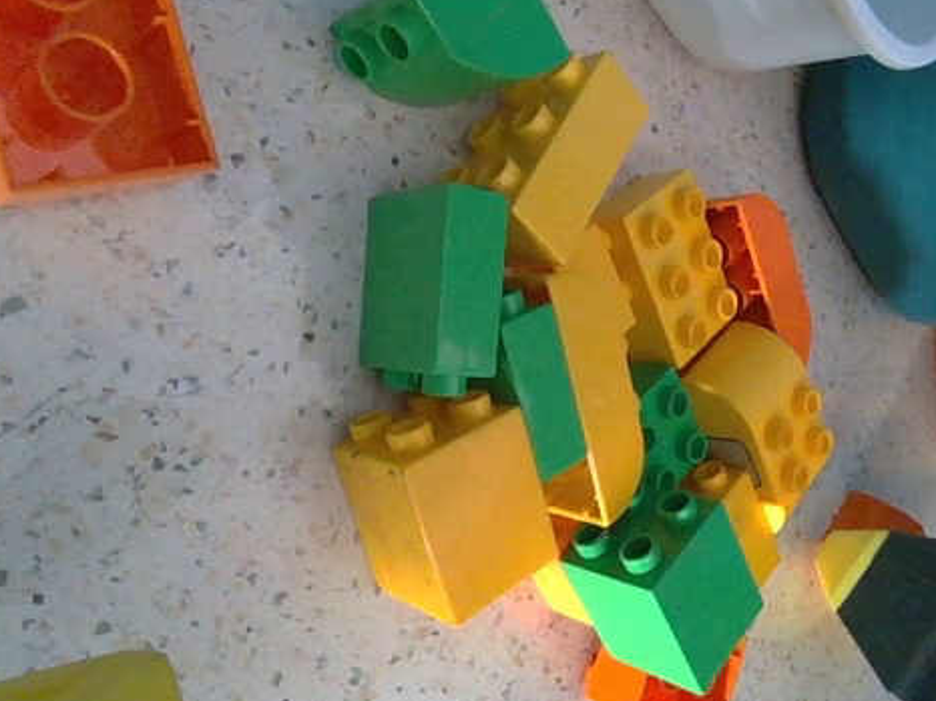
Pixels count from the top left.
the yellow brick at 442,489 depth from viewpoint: 6.2in
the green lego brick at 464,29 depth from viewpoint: 6.0in
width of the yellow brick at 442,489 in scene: 1.7in
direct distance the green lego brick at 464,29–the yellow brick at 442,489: 3.6in
